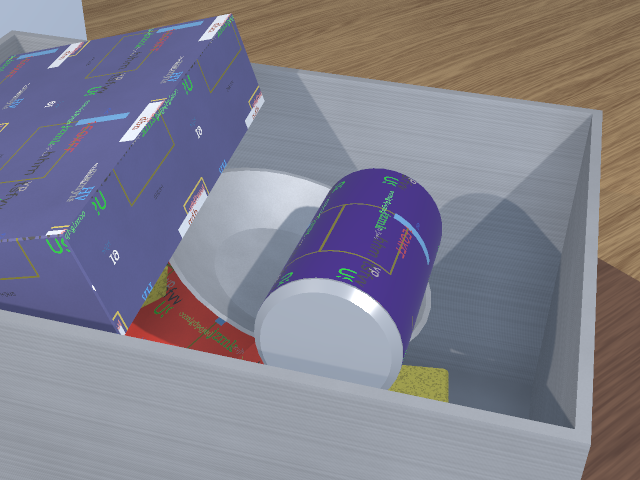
straight-line distance the can at (354, 282) to the box at (113, 163) - 12 centimeters.
distance camera to the can at (354, 282) - 37 centimeters.
the spot at pixel (491, 325) range from camera - 61 centimeters.
straight-line distance the spot at pixel (491, 325) to the spot at pixel (253, 358) - 21 centimeters.
true distance the spot at pixel (585, 103) to the spot at pixel (58, 15) - 160 centimeters.
farther from lens, the spot at pixel (96, 427) or the spot at pixel (585, 103) - The spot at pixel (585, 103).
